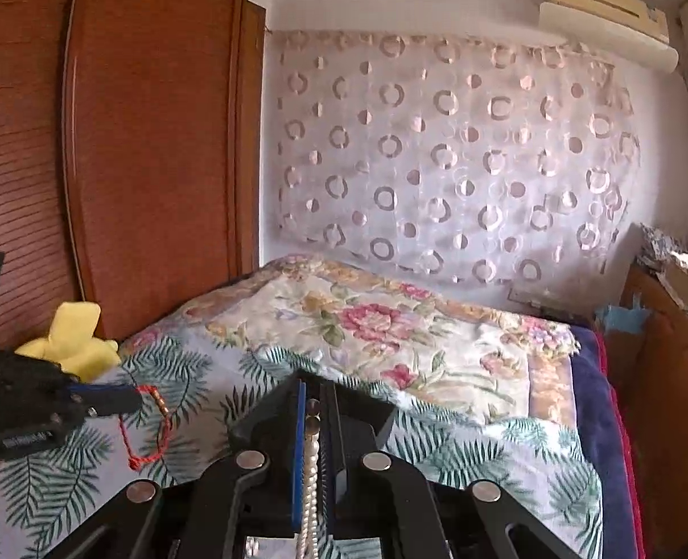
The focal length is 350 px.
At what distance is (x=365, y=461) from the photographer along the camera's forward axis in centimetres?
7.7

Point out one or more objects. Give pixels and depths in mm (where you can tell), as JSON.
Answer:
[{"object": "wooden wardrobe", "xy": [30, 149], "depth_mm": 576}, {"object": "pearl necklace", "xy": [309, 496]}, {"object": "red bracelet", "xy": [147, 428]}]

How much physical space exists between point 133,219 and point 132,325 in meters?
0.36

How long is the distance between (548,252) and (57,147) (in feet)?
7.44

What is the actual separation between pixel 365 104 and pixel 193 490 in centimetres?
220.2

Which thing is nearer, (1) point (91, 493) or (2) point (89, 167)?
(1) point (91, 493)

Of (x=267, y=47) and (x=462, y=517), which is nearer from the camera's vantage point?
(x=462, y=517)

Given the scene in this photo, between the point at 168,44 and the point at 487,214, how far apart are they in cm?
178.6

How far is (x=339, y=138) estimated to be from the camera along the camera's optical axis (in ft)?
6.86

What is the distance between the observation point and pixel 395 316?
4.175 feet

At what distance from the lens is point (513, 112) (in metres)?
1.65

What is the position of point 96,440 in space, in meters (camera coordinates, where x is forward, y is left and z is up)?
(0.311, 0.295, -0.191)

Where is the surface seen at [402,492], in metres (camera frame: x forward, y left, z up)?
(0.066, -0.014, -0.046)

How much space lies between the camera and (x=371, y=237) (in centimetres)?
222.8

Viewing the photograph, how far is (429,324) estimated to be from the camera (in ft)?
4.09

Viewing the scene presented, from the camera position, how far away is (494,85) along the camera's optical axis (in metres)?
1.63

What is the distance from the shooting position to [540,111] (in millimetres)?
1576

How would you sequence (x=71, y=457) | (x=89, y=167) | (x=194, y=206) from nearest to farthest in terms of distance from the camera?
(x=71, y=457), (x=89, y=167), (x=194, y=206)
